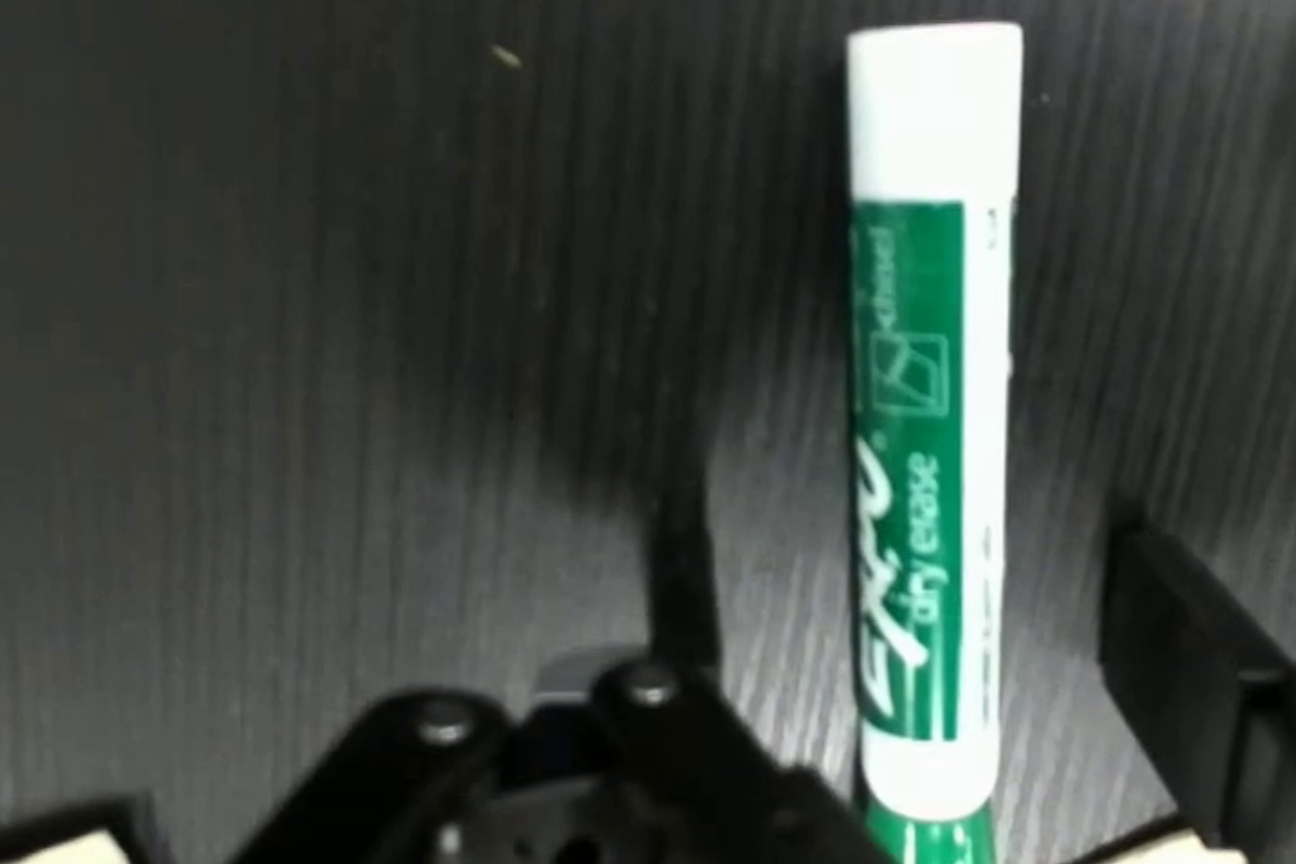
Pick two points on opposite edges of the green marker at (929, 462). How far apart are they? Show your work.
Physical size ≈ 1.7 cm
Edge pixels: (852, 460), (1004, 465)
Size in pixels = sqrt((1004 - 852)^2 + (465 - 460)^2) = 152 px
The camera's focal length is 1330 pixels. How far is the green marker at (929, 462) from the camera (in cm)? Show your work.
Distance = focal length * physical size / size in pixels = 1330 * 1.7 / 152 = 14.9 cm
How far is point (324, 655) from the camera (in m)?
0.174
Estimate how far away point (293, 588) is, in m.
0.172
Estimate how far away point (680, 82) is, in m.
0.153
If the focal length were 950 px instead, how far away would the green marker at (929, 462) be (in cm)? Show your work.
Distance = focal length * physical size / size in pixels = 950 * 1.7 / 152 = 10.6 cm
